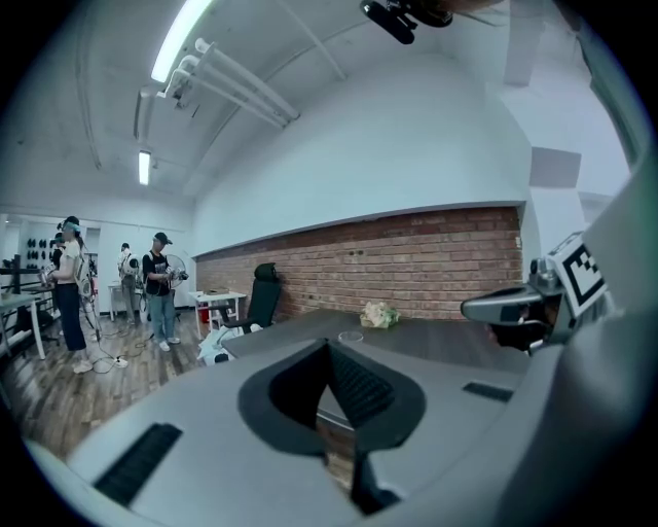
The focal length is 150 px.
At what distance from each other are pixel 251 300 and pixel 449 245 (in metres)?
1.743

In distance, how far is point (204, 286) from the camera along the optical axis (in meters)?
2.955

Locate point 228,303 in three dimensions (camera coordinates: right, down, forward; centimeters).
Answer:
(-129.1, 52.0, 177.9)

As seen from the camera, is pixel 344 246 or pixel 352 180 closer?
pixel 352 180

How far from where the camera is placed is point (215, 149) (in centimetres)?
199.3

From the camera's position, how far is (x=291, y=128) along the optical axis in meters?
1.407

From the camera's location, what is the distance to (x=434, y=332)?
64.0cm

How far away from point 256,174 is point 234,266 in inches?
51.86

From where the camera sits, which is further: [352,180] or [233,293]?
[233,293]

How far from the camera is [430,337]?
605mm

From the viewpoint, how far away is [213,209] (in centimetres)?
248.5

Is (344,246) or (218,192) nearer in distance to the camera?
(344,246)

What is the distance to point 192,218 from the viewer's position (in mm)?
3343

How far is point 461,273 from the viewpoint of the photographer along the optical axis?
751mm

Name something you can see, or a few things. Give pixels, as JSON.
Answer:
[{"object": "cup", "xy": [351, 336]}]

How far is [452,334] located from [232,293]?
7.716 ft

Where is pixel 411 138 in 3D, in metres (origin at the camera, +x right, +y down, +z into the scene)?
(0.541, -0.811, 0.775)

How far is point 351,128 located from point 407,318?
1.484 meters
